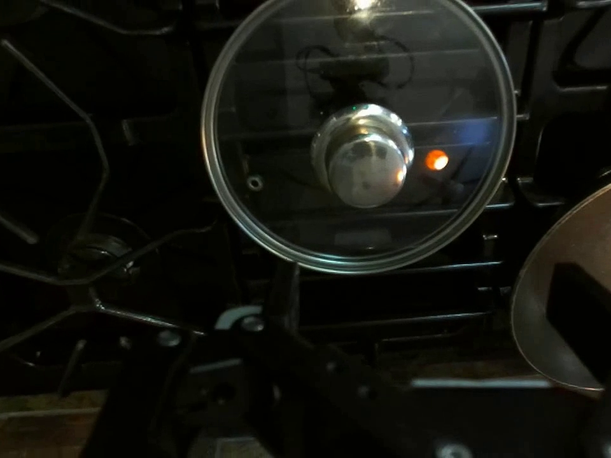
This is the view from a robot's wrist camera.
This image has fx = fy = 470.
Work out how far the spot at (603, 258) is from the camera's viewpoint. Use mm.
345 millimetres
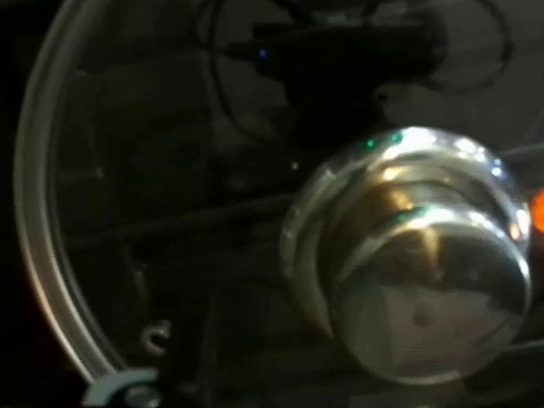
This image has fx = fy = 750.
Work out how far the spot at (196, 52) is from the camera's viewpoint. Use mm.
216 millimetres
